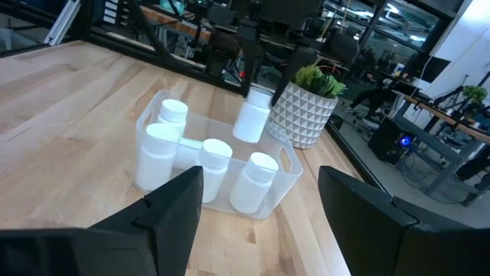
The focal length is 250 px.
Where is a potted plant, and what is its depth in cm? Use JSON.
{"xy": [305, 106], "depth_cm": 50.7}
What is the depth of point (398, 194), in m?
2.500
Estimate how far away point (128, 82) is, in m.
0.535
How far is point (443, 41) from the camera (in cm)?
405.0
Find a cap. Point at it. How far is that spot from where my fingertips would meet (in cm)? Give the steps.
Where the fingertips would meet: at (266, 180), depth ≈ 10.9 cm
Cap: at (174, 110), depth ≈ 33.2 cm
Ahead = object depth − fingertip depth = 33.2 − 10.9 = 22.3 cm
Right of the fingertips ≈ -10.2 cm
Down from the fingertips ≈ -5.5 cm
Straight-line distance = √(ahead² + right² + down²) = √(22.3² + (-10.2)² + (-5.5)²) = 25.1 cm
